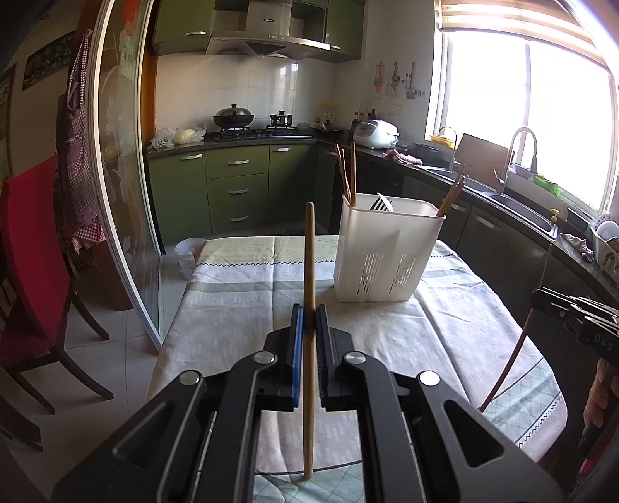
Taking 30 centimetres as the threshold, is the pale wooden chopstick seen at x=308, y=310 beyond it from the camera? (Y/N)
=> N
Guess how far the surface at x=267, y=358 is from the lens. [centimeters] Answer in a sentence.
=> Measured from the camera, the surface at x=267, y=358 is 7.8 centimetres away.
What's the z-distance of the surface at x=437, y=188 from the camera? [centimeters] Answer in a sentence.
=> Seen from the camera, the surface at x=437, y=188 lies at a depth of 94.1 centimetres.
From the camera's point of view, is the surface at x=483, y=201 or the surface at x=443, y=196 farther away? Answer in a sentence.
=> In this photo, of the surface at x=443, y=196 and the surface at x=483, y=201, the more distant one is the surface at x=443, y=196.
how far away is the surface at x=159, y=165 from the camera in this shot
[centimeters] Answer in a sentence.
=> The range from the camera to the surface at x=159, y=165 is 126.3 centimetres.
